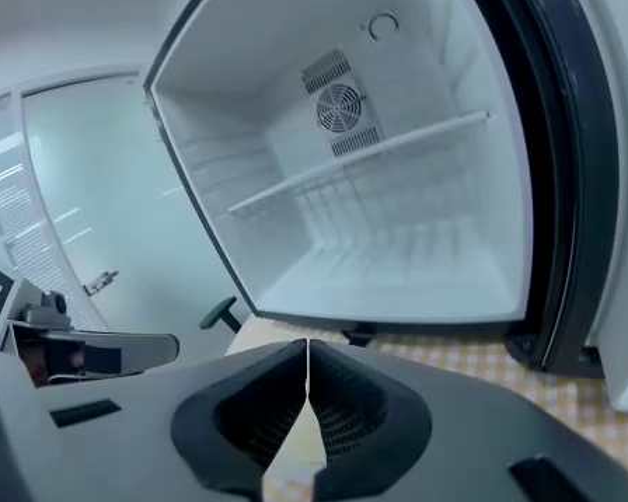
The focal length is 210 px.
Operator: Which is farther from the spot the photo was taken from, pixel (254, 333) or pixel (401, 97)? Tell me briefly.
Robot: Pixel (254, 333) is further away.
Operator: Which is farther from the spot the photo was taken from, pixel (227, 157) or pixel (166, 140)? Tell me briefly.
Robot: Pixel (227, 157) is further away.
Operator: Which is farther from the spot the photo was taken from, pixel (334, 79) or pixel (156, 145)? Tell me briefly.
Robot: Pixel (156, 145) is further away.
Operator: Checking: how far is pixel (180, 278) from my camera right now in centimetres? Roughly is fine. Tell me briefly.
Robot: I'd say 126 cm.
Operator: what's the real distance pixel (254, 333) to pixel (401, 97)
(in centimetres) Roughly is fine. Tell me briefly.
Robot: Looks like 50 cm.
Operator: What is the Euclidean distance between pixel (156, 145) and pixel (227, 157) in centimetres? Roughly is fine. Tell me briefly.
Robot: roughly 136 cm
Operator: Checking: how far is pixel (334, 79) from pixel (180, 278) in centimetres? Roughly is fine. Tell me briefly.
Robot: Approximately 141 cm.
